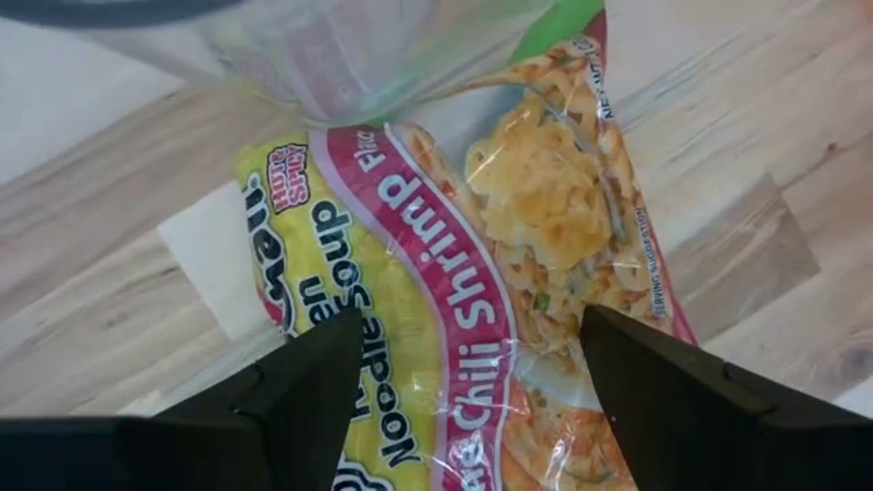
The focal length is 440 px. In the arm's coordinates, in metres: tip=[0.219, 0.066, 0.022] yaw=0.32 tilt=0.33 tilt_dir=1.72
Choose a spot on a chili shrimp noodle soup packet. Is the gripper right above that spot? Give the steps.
Chili shrimp noodle soup packet: pixel (464, 300)
Where the gripper would land: (480, 326)
Error right in the picture ~ -0.004 m
Error up in the picture ~ 0.007 m
Picture right, in the arm's axes = (cos(yaw), sin(yaw)) = (cos(0.32), sin(0.32)) = (0.949, 0.315)
Picture up, in the arm's axes = (-sin(yaw), cos(yaw)) = (-0.315, 0.949)
Move = error right * picture right + error up * picture up = -0.004 * (0.949, 0.315) + 0.007 * (-0.315, 0.949) = (-0.006, 0.005) m
Target = tip + move = (0.219, 0.066) + (-0.006, 0.005) = (0.213, 0.071) m
Distance to move = sqrt((-0.006)**2 + 0.005**2) = 0.008 m
Lined up (within 0.02 m)? 0.008 < 0.02, so yes
